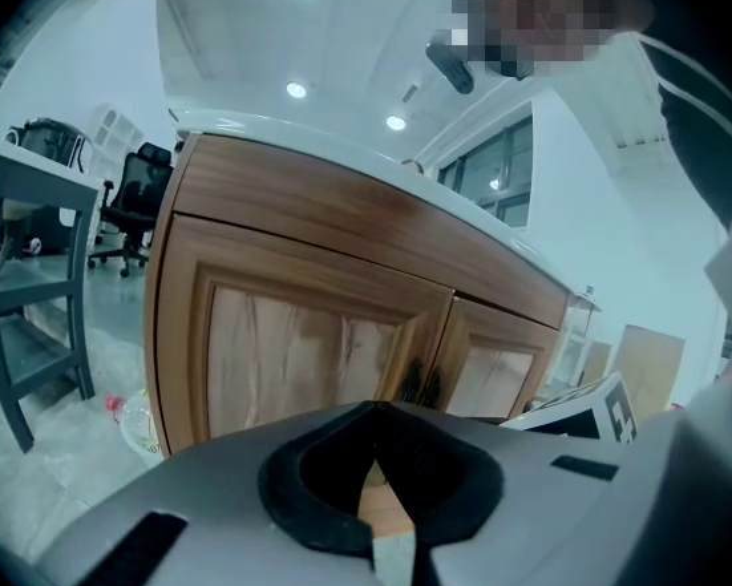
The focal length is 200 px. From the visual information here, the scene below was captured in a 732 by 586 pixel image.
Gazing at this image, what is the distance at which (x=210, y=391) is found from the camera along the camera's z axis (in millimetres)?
152

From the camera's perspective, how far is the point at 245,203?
141 mm

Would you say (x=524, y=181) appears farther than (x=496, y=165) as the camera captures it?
No

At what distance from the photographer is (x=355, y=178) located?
16.1 centimetres

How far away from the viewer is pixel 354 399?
187mm

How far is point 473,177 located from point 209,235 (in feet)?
18.12

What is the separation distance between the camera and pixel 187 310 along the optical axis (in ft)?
0.45

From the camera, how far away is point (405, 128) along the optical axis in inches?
178.52

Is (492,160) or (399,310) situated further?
(492,160)

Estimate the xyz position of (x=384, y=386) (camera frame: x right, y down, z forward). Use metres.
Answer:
(0.019, 0.095, 0.192)

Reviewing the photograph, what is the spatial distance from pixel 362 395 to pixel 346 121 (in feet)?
21.89

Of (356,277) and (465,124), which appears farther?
(465,124)

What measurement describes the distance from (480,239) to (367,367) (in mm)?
183

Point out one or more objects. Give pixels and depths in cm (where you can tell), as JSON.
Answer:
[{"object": "plastic bottle", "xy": [132, 421]}, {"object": "cabinet", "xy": [304, 322], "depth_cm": 17.0}]

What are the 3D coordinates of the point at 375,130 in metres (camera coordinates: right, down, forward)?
(0.222, -4.586, 4.835)

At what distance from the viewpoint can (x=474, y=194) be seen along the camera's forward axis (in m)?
3.95

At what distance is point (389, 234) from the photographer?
0.17 meters

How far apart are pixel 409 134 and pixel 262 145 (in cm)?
638.7
